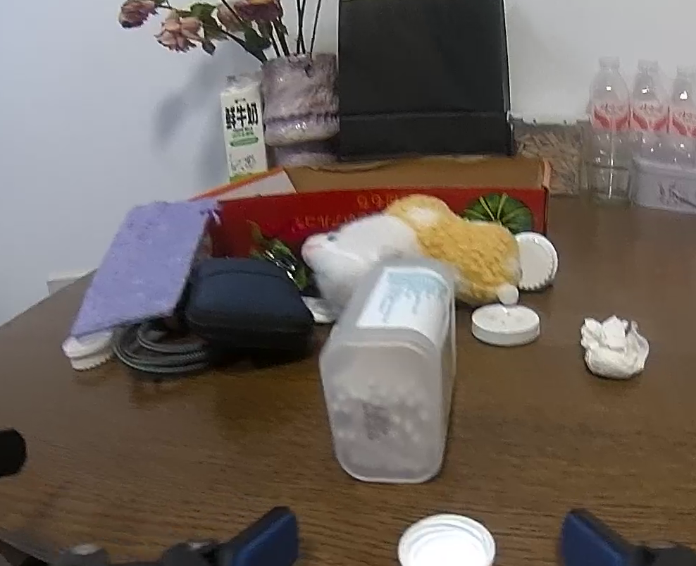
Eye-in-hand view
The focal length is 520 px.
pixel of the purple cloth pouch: (146, 268)
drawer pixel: No drawer visible
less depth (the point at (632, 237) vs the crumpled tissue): The crumpled tissue
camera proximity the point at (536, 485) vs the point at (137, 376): The point at (536, 485)
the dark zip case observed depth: 29.0 centimetres
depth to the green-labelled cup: Not in the image
